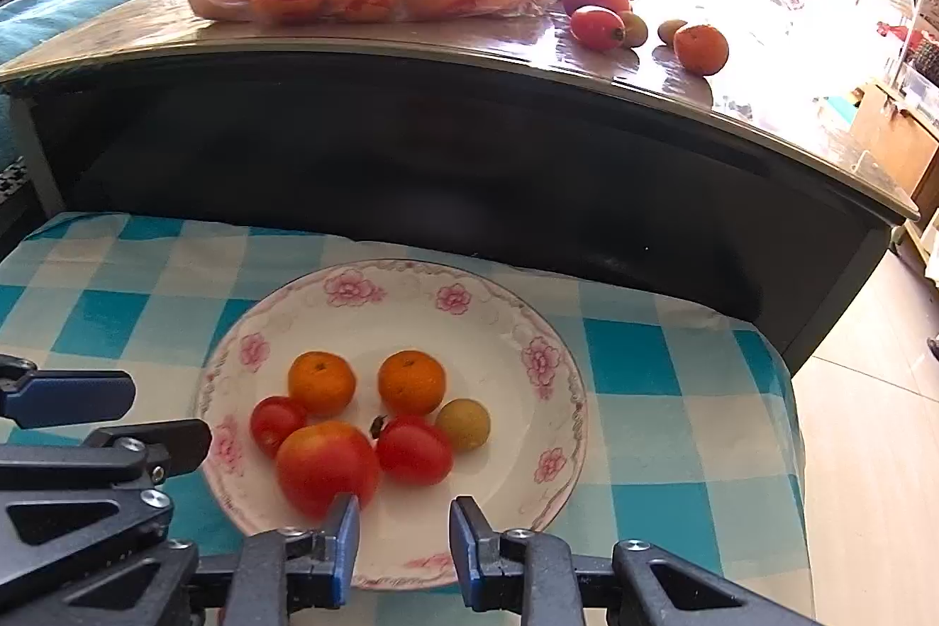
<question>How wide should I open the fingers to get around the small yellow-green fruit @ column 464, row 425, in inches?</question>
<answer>0.9 inches.</answer>
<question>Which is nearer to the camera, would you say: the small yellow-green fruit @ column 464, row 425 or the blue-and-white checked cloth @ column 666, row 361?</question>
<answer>The small yellow-green fruit.</answer>
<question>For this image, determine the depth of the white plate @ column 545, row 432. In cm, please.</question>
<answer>24.4 centimetres.</answer>
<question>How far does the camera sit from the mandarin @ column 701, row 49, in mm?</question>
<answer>230 millimetres.</answer>
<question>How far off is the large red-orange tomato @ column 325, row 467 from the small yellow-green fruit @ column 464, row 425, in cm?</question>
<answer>6.8 centimetres.</answer>
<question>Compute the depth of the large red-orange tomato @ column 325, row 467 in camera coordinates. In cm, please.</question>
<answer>20.5 centimetres.</answer>
